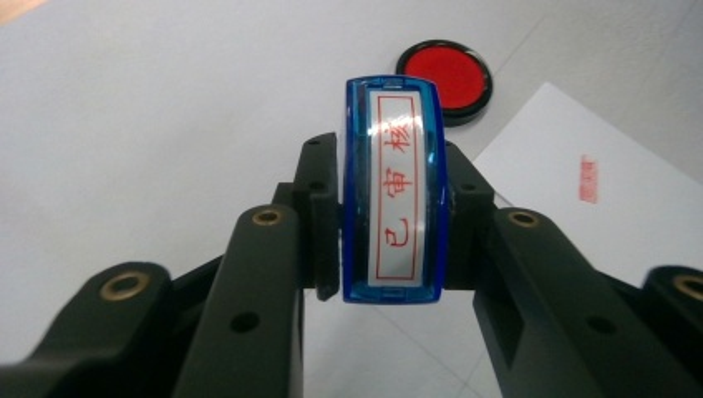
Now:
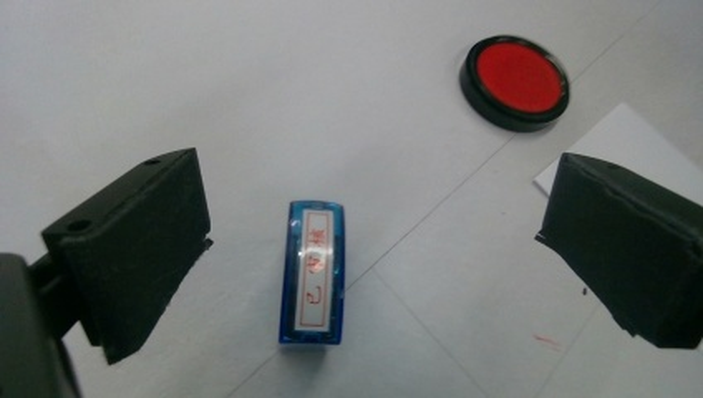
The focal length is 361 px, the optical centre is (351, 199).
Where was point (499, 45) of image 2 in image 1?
[424, 50]
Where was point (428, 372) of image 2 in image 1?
[390, 350]
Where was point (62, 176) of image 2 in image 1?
[60, 237]
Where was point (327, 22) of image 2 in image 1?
[269, 57]
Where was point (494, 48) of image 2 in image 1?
[420, 54]
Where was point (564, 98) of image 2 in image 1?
[488, 89]
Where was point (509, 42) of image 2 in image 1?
[433, 46]
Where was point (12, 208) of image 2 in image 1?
[24, 271]
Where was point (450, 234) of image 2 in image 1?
hidden
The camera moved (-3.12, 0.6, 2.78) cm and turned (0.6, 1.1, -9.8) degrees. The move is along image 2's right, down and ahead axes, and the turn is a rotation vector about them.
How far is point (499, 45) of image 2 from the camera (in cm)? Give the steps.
Same point in image 1: (424, 50)
Lens distortion: small
Corrected for the turn = (424, 50) rotated by (-0.6, -1.1, 9.8) degrees = (440, 69)
Shift in x = 440 - 499 = -59 px
Pixels from centre = 440 - 351 = 89 px
Depth = (focal length · move right - pixels from centre · move ahead) / shift = (361 · (-3.12) - 89 · 2.78) / (-59) = (-1126.32 - 247.42) / (-59) = -1373.74 / (-59) = 23.3 cm
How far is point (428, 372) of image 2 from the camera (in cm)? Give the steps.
Same point in image 1: (390, 350)
Lens distortion: small
Corrected for the turn = (390, 350) rotated by (-0.6, -1.1, 9.8) degrees = (357, 358)
Shift in x = 357 - 428 = -71 px
Pixels from centre = 357 - 351 = 6 px
Depth = (focal length · move right - pixels from centre · move ahead) / shift = (361 · (-3.12) - 6 · 2.78) / (-71) = (-1126.32 - 16.68) / (-71) = -1143 / (-71) = 16.1 cm
